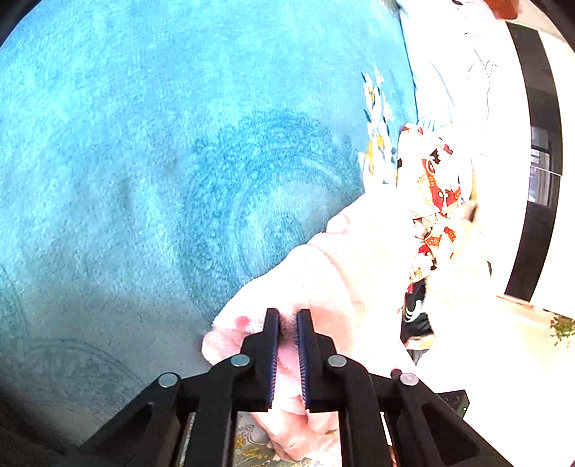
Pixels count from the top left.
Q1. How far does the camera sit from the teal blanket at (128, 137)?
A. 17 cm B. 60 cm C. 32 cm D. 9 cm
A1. D

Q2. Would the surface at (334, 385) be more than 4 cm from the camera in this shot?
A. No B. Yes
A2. B

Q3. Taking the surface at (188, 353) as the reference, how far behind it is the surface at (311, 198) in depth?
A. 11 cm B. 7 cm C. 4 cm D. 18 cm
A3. B

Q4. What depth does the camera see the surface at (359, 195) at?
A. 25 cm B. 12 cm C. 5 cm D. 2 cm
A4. A

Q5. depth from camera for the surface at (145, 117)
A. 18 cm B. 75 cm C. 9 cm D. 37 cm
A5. C

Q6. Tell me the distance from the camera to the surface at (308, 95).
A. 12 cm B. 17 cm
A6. B

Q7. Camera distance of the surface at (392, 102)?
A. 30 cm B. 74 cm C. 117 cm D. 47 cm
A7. A

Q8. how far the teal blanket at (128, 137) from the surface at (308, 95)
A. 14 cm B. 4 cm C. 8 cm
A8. A

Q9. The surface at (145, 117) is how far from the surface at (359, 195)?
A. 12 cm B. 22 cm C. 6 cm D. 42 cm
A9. B

